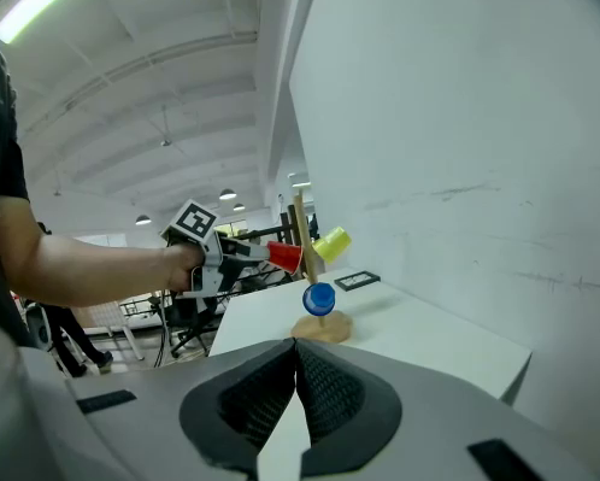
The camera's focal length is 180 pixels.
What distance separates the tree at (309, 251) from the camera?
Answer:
Roughly 41.6 centimetres.
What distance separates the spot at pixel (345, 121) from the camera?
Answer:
Roughly 65.8 centimetres.
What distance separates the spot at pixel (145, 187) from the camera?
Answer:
Roughly 426.1 centimetres.
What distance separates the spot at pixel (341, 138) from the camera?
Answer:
Roughly 72.4 centimetres.
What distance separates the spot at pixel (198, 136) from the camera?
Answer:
Roughly 355.4 centimetres.
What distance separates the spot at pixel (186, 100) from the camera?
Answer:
Roughly 242.7 centimetres.
